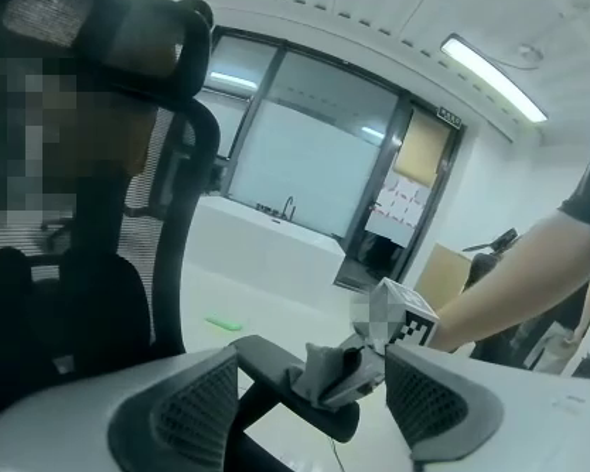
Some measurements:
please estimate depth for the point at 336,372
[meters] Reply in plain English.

0.26 m from the camera.

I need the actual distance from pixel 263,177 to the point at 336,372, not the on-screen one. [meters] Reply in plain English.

They're about 2.60 m apart.

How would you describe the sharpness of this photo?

Somewhat soft, with some pixelated areas

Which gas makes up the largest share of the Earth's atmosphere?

Nitrogen makes up the largest share of the Earth's atmosphere.

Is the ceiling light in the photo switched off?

No, the ceiling light is switched on.

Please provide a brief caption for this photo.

Office chair and gripper in a bright room

